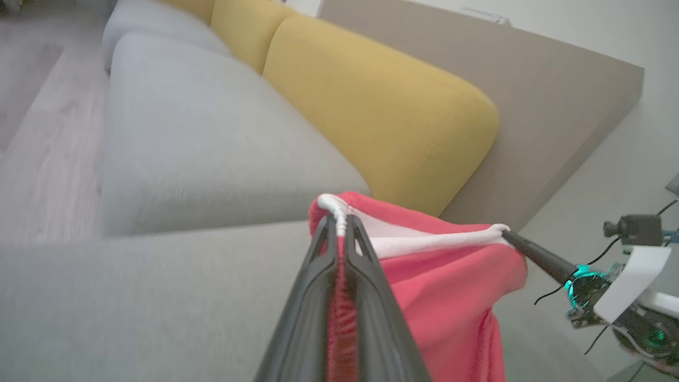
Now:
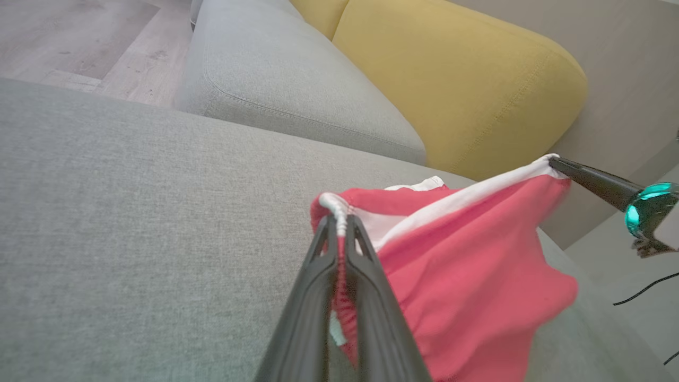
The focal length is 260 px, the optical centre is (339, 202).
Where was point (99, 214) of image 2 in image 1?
out of view
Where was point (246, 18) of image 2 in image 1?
[168, 75]
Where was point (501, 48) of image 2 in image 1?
[422, 92]
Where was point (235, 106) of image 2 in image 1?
[172, 199]
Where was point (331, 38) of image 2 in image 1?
[261, 72]
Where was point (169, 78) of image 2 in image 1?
[86, 135]
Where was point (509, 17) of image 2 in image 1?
[425, 50]
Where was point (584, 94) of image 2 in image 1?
[496, 124]
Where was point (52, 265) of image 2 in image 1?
out of view
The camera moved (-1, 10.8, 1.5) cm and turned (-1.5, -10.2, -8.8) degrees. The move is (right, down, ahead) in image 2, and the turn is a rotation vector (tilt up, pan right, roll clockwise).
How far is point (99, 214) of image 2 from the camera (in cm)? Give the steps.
In image 1: out of view, so can't triangulate
Depth by eye ≈ 13.3 cm
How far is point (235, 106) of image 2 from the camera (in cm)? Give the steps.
In image 1: (172, 199)
Lens distortion: small
With the camera's turn undone = (172, 199) rotated by (1.5, 10.2, 8.8) degrees = (233, 173)
Parallax in y = 173 - 106 = 67 px
Pixels from centre = 173 - 202 = -29 px
Depth = (focal length * move down - pixels from centre * move ahead) / parallax = (260 * 10.8 - (-29) * 1.5) / 67 = (2808 - (-43.5)) / 67 = 2851.5 / 67 = 42.6 cm
